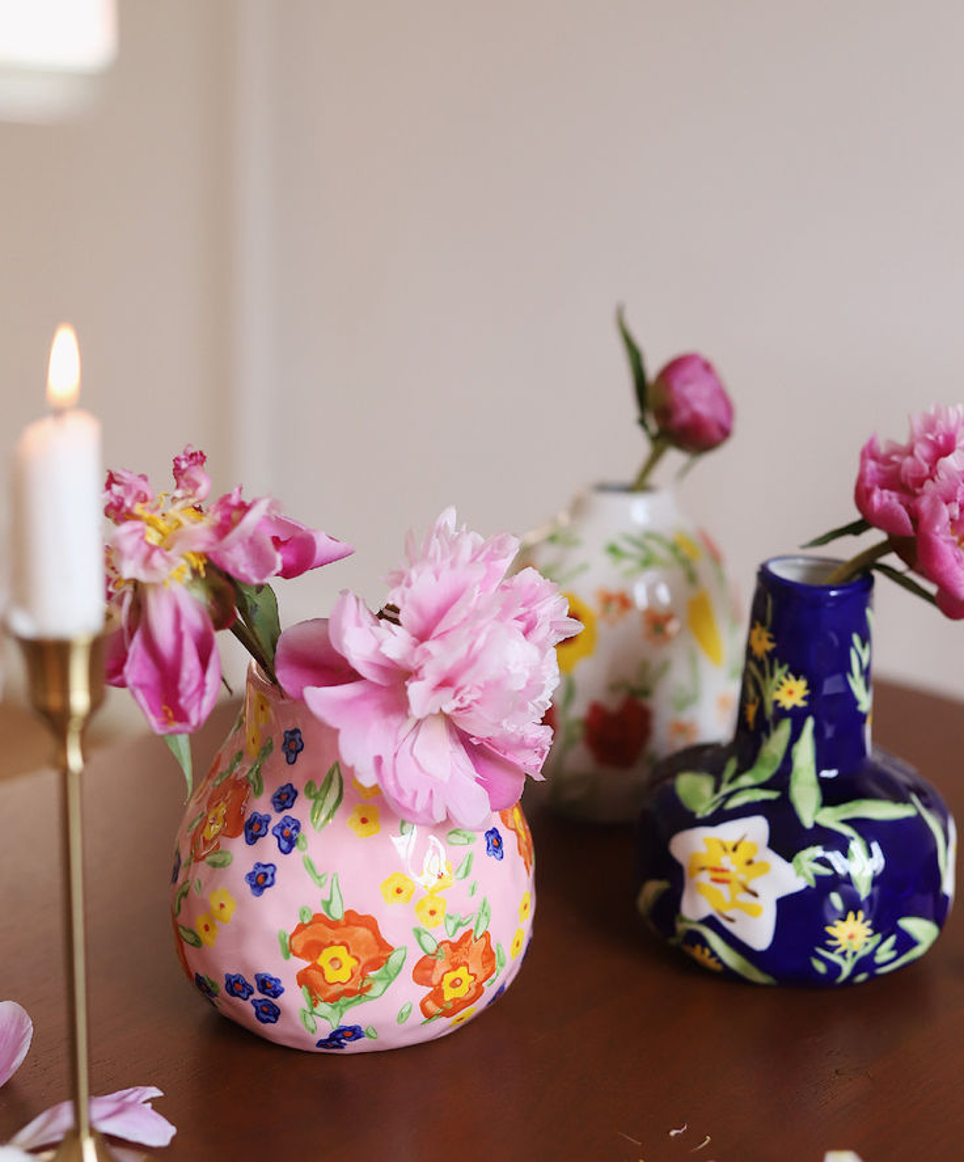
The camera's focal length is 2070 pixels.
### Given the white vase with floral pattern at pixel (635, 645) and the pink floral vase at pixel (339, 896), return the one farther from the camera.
the white vase with floral pattern

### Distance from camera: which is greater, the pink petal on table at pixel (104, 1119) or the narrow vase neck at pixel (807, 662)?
the narrow vase neck

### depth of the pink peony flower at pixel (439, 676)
57.5cm

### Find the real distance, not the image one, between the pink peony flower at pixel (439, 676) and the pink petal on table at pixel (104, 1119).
15.6cm

